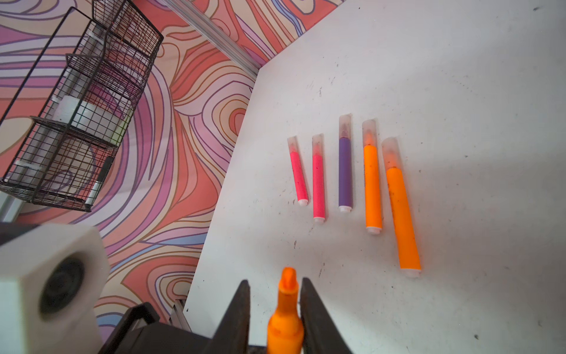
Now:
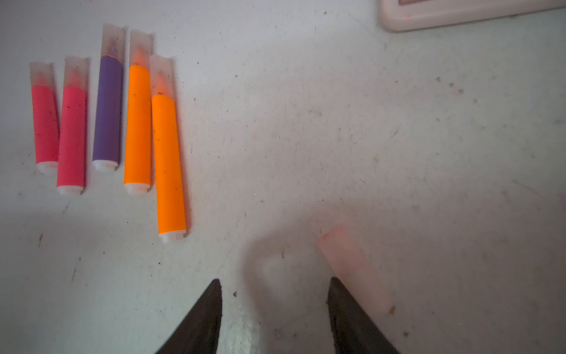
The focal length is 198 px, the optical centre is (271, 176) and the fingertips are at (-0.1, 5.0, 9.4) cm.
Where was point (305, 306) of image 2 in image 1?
out of view
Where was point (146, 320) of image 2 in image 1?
[382, 323]
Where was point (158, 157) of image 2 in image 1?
[396, 213]
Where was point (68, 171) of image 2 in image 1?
[319, 208]
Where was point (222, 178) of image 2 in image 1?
[455, 238]
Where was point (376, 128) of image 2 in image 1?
out of view
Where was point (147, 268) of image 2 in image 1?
[381, 287]
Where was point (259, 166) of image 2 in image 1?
[501, 237]
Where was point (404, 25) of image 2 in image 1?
out of view
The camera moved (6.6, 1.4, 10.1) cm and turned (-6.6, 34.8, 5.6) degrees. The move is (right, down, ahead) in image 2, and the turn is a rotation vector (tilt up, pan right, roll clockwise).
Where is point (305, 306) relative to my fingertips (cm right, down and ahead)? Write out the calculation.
In image 1: out of view, so can't triangulate
Depth ≈ 10.0 cm
Right of the camera ≈ 1.7 cm
Down from the camera ≈ 6.2 cm
Offset = (right, down, depth) - fingertips = (1.7, 6.2, 10.0) - (-0.1, 5.0, 9.4) = (1.8, 1.2, 0.6) cm
Would the fingertips close on that exact spot? maybe
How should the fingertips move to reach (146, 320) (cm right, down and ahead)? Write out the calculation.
In image 1: (382, 323)
Lens distortion: small
With the camera's turn undone = (382, 323) rotated by (6.6, -34.8, -5.6) degrees = (259, 270)
Shift in x = 259 - 146 = 113 px
Pixels from centre = 259 - 271 = -12 px
Depth = (focal length · move right - pixels from centre · move ahead) / shift = (198 · 6.6 - (-12) · 10.1) / 113 = (1306.8 - (-121.2)) / 113 = 1428 / 113 = 12.6 cm
Right of the camera ≈ -7.9 cm
Down from the camera ≈ 8.5 cm
Offset = (right, down, depth) - fingertips = (-7.9, 8.5, 12.6) - (-0.1, 5.0, 9.4) = (-7.8, 3.5, 3.2) cm
Would the fingertips close on that exact spot? no
